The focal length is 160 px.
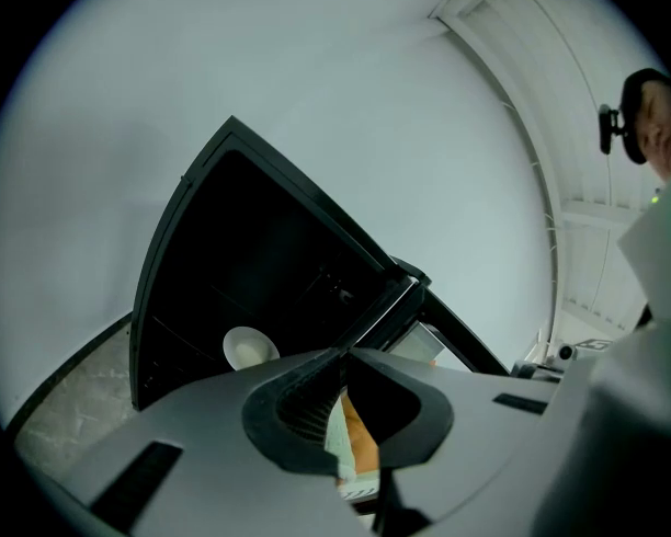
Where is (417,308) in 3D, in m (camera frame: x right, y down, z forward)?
(0.113, 0.056, 0.211)

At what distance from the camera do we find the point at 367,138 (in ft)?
1.927

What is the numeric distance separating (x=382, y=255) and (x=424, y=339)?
0.149m

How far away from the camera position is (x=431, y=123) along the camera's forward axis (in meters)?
0.590

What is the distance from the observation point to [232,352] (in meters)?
0.320

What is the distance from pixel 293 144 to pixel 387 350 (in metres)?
0.753

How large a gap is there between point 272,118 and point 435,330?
2.875 feet

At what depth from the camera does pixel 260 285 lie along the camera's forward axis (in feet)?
1.657

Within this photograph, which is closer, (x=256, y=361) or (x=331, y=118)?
(x=256, y=361)

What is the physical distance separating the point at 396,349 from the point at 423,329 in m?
0.054

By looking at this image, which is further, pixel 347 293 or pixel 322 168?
pixel 322 168

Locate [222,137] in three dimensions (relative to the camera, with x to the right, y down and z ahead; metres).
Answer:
(-0.157, -0.178, 0.165)

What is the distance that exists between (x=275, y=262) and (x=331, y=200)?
338 millimetres

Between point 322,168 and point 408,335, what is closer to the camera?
point 408,335

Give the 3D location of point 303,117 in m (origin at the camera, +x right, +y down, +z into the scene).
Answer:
(-0.140, -0.623, 0.536)

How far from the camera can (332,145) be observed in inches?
22.95

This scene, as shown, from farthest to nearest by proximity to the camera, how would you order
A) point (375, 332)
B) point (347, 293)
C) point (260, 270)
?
point (260, 270)
point (347, 293)
point (375, 332)

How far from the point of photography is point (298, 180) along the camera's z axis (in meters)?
0.203

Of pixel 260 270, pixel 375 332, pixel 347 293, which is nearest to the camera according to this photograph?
pixel 375 332

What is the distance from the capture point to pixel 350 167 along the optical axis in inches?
23.87

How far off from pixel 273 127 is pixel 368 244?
2.250 ft

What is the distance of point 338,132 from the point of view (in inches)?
22.45

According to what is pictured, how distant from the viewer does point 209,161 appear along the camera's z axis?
17.3 centimetres
